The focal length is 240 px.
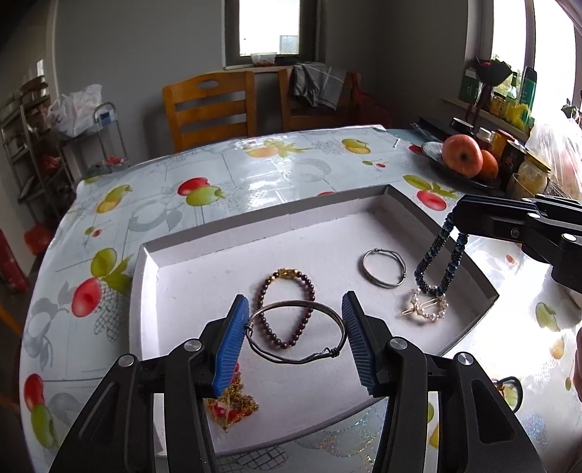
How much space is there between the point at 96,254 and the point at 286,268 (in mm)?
259

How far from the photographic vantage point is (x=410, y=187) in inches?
13.99

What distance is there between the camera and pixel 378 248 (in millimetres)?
240

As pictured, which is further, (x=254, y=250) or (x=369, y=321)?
(x=254, y=250)

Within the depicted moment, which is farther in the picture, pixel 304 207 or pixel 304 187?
pixel 304 187

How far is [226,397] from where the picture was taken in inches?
5.24

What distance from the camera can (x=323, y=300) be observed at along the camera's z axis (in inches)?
7.93

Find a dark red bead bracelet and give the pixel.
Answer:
(285, 306)

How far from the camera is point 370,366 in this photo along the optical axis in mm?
69

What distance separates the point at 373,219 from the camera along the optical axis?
0.28m

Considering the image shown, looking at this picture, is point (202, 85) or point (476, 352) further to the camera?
point (202, 85)

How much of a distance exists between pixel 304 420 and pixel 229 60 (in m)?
1.38

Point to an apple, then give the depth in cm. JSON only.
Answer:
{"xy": [462, 157], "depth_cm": 34.1}

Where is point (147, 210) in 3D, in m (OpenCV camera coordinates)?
(-0.213, -0.039, 0.304)

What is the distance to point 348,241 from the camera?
0.835 feet

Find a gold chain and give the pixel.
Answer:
[231, 402]

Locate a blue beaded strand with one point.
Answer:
(439, 264)

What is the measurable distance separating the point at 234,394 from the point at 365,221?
233 mm

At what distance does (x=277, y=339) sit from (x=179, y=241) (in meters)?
0.14

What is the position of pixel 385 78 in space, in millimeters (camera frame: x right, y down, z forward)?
(551, -939, 1085)

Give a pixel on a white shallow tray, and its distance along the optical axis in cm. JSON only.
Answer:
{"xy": [258, 234], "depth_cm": 25.1}

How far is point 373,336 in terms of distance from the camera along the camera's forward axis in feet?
0.26

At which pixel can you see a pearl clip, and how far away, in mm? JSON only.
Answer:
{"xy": [425, 308], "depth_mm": 186}
